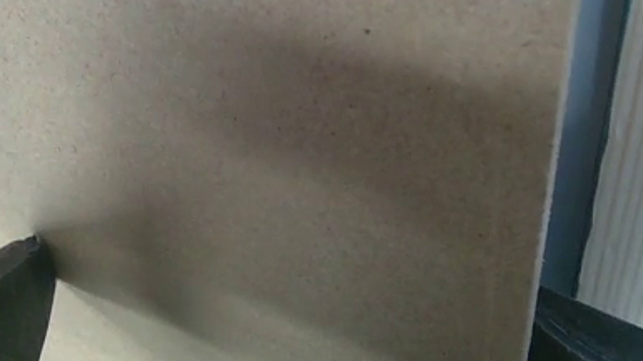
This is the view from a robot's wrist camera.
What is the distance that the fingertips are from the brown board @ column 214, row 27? around 2.9 inches
